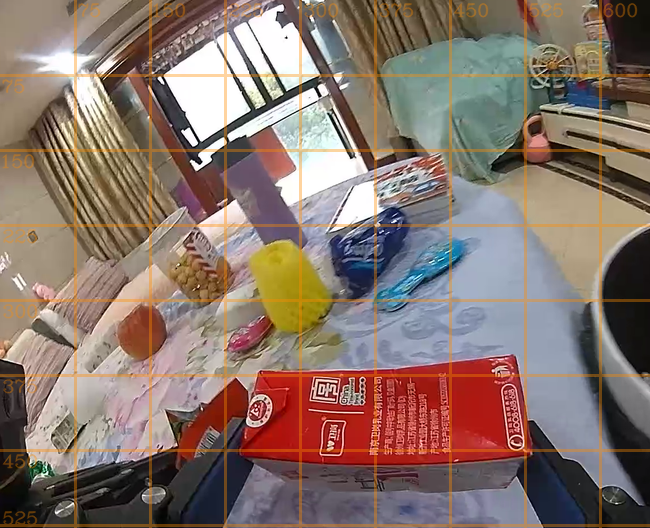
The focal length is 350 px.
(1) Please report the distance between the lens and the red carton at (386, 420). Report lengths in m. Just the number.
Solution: 0.084
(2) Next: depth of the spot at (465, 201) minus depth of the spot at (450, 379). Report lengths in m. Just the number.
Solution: 0.302
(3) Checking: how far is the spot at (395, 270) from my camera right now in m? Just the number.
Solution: 0.339
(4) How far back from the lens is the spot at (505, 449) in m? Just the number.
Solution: 0.070
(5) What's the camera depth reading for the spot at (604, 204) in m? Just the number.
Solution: 1.023
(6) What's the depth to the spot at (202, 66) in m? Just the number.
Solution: 3.322
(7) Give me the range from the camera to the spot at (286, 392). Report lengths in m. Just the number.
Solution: 0.098
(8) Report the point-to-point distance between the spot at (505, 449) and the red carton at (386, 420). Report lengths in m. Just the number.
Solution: 0.032
